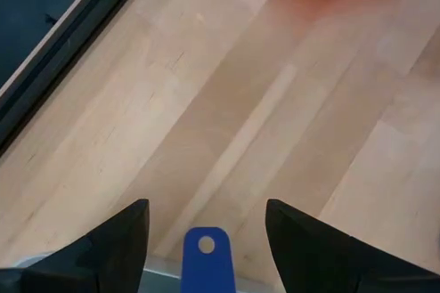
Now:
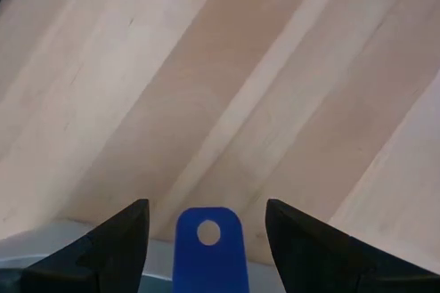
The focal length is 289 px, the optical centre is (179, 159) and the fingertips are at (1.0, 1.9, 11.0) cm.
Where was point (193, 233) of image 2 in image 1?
[195, 244]
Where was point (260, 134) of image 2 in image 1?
[244, 178]
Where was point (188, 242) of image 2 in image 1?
[191, 251]
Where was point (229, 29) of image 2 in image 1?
[221, 103]
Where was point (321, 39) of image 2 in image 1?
[285, 110]
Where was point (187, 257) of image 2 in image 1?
[192, 263]
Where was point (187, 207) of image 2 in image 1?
[191, 227]
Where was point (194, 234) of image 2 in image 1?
[196, 245]
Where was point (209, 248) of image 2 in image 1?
[207, 255]
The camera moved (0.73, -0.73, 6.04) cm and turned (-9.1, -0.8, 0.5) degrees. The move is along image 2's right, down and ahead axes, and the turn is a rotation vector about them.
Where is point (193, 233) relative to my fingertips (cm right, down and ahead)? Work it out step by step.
In image 1: (195, 244)
Lens distortion: small
With the camera's turn undone = (195, 244) rotated by (9.1, 0.8, -0.5) degrees = (199, 196)
Shift in y = 196 − 233 = -37 px
Pixels from centre = 196 − 159 = 37 px
Depth = (focal length × move down − pixels from centre × move ahead) ÷ shift = (289 × (-0.73) − 37 × 6.04) ÷ (-37) = (-210.97 − 223.48) ÷ (-37) = -434.45 ÷ (-37) = 11.7 cm
Right of the camera = (x − centre x) × depth ÷ focal length = (193 − 179) × 11.7 ÷ 289 = 0.6 cm
Down from the camera = (y − centre y) × depth ÷ focal length = (233 − 159) × 11.7 ÷ 289 = 3.0 cm
Offset = (right, down, depth) − fingertips = (0.6, 3.0, 11.7) − (1.0, 1.9, 11.0) = (-0.4, 1.1, 0.7) cm
Would the fingertips close on that exact spot? maybe
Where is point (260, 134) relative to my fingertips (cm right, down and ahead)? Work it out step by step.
In image 1: (244, 178)
Lens distortion: small
With the camera's turn undone = (244, 178) rotated by (9.1, 0.8, -0.5) degrees = (248, 131)
Shift in x = 248 − 260 = -12 px
Pixels from centre = 248 − 179 = 69 px
Depth = (focal length × move right − pixels from centre × move ahead) ÷ shift = (289 × 0.73 − 69 × 6.04) ÷ (-12) = (210.97 − 416.76) ÷ (-12) = -205.79 ÷ (-12) = 17.1 cm
Right of the camera = (x − centre x) × depth ÷ focal length = (260 − 179) × 17.1 ÷ 289 = 4.8 cm
Down from the camera = (y − centre y) × depth ÷ focal length = (134 − 159) × 17.1 ÷ 289 = -1.5 cm
Offset = (right, down, depth) − fingertips = (4.8, -1.5, 17.1) − (1.0, 1.9, 11.0) = (3.8, -3.4, 6.1) cm
Would the fingertips close on that exact spot? no
